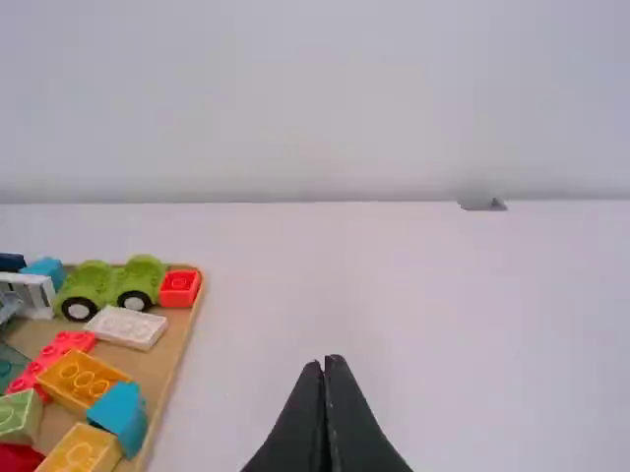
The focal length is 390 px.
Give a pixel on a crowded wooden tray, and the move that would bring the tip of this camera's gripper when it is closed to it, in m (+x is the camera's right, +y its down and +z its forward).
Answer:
(168, 347), offset (-0.134, 0.059, 0.236)

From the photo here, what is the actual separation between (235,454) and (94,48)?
1.626ft

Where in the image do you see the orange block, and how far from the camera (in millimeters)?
(83,381), 281 millimeters

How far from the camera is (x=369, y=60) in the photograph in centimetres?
49.3

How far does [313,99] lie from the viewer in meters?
0.517

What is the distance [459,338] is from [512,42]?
1.268 ft

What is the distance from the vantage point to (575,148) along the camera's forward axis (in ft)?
1.852

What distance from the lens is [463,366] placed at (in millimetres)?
322

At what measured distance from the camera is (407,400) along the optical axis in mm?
296

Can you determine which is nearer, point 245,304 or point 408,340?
point 408,340

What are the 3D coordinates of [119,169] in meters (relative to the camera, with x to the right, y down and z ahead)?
(-0.299, -0.103, 0.560)

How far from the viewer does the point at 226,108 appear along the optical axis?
51.9cm

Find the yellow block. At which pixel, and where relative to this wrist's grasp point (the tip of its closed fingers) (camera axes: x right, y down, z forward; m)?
(81, 451), offset (-0.150, 0.097, 0.140)

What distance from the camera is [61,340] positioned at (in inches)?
12.72

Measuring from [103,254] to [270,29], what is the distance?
0.339 metres

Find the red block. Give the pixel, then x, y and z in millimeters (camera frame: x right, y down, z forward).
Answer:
(61, 349), at (-217, 91, 315)

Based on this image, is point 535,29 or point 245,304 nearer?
point 245,304

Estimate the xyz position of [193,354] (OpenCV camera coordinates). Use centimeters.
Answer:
(-11.3, 9.9, 33.1)

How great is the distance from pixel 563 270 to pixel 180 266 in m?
0.428

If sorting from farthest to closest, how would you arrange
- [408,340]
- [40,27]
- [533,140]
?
[533,140] → [40,27] → [408,340]

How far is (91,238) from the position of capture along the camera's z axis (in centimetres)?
48.1
